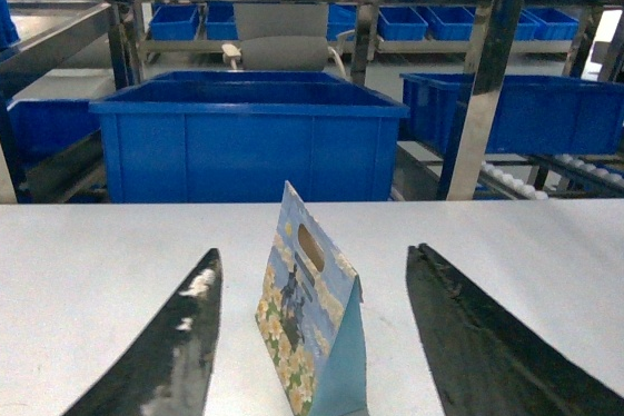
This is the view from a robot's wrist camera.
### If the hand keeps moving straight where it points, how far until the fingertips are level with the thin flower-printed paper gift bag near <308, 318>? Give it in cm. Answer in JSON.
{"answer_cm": 15.8}

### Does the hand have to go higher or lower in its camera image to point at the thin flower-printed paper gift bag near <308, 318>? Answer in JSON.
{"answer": "down"}

